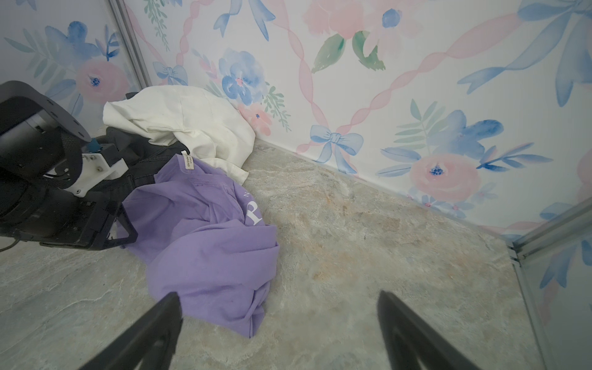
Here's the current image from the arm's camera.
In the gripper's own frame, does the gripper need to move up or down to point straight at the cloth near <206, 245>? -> down
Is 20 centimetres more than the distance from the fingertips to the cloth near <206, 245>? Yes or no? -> no
